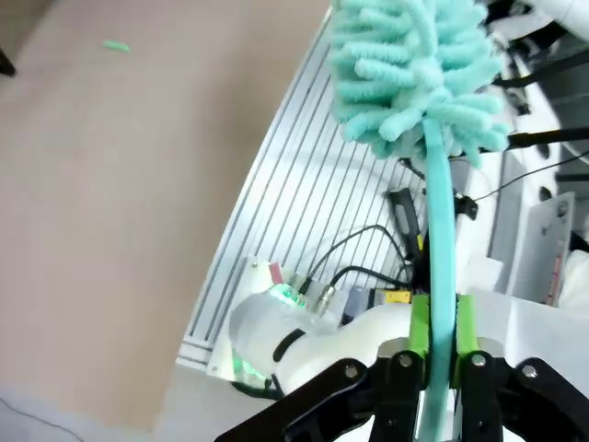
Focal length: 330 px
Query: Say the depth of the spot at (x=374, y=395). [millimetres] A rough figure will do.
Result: 98 millimeters
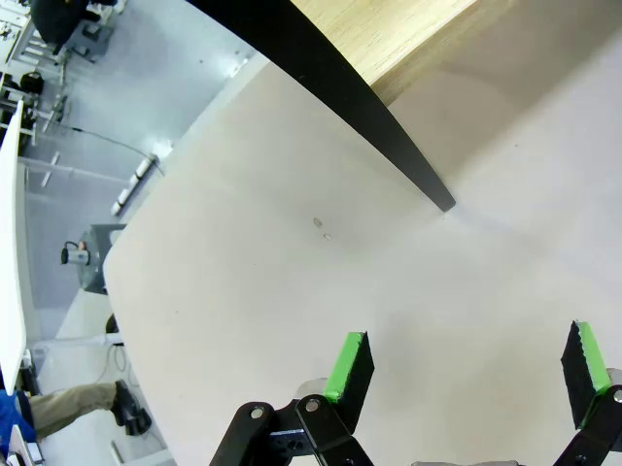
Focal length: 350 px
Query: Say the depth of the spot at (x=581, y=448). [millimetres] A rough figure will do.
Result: 65 millimeters
